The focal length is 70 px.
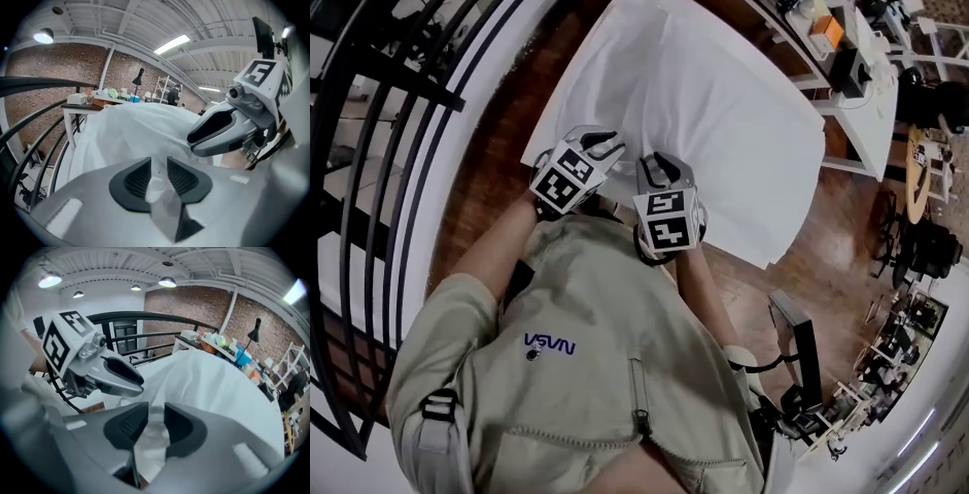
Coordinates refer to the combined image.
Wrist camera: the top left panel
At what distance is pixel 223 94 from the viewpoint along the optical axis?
3.92m

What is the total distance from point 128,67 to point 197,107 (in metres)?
5.74

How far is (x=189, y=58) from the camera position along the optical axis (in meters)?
2.23

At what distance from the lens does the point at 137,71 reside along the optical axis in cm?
246.9

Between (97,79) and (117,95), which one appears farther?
(97,79)

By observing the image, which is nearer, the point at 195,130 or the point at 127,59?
the point at 195,130

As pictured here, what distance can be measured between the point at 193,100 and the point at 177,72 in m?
2.62

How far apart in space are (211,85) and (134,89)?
4.02 meters

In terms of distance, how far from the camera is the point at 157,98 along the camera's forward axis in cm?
307.6

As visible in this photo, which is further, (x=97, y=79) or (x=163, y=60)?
(x=163, y=60)

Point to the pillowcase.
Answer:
(130, 130)

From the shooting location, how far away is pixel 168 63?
255.1 centimetres

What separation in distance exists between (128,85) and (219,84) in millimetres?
4725

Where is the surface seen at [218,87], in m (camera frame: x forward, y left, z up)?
(3.352, -3.648, 2.056)

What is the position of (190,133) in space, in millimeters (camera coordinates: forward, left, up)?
(135, -65, -23)

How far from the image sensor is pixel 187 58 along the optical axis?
2224 millimetres

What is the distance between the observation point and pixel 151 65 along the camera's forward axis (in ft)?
8.64

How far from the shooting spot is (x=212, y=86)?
363.3 cm
